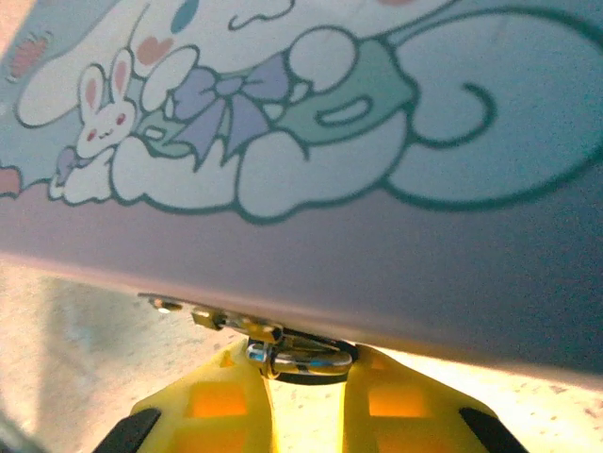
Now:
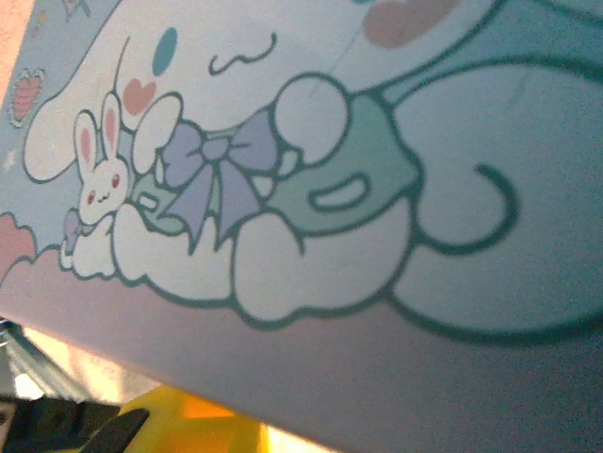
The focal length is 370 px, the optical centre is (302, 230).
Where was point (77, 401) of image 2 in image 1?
out of view
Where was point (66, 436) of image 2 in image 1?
out of view
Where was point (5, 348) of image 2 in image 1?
out of view
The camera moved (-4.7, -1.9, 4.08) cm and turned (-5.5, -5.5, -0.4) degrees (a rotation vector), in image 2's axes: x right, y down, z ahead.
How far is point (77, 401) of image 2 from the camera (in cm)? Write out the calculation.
Same point in image 1: out of view, so can't triangulate
Depth ≈ 19.1 cm
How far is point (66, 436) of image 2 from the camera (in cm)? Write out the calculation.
Same point in image 1: out of view, so can't triangulate
Depth ≈ 14.5 cm
